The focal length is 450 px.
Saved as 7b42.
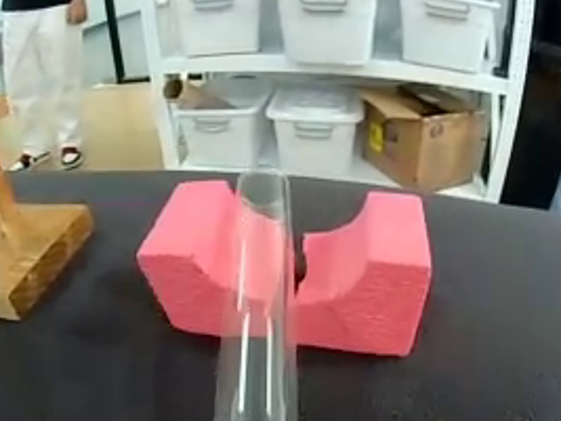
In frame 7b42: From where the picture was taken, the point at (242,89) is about 1.60 m away.
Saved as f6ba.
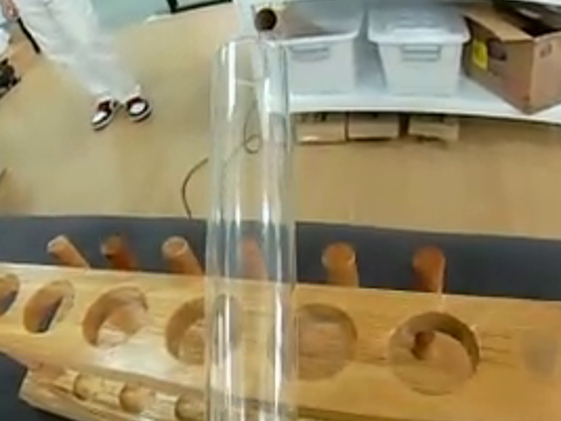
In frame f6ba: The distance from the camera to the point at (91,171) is 1.84 m.
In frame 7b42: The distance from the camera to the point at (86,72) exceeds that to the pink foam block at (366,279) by 3.34 m.
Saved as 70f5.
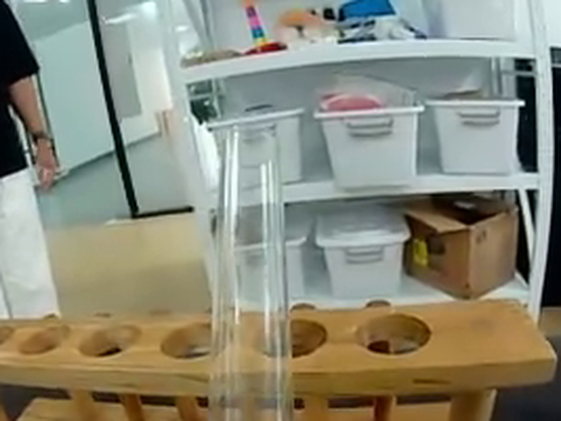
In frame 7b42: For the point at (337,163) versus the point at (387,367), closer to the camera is the point at (387,367).
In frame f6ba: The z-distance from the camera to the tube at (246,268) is 0.11 m.
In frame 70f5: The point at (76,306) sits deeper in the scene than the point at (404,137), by 0.93 m.
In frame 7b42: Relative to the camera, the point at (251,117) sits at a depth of 1.46 m.
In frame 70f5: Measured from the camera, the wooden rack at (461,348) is 0.11 m away.
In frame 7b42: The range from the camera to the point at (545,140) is 1.37 m.
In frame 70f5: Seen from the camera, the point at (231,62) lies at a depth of 1.30 m.
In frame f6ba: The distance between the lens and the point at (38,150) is 2.15 m.
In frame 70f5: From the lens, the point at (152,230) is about 3.16 m away.
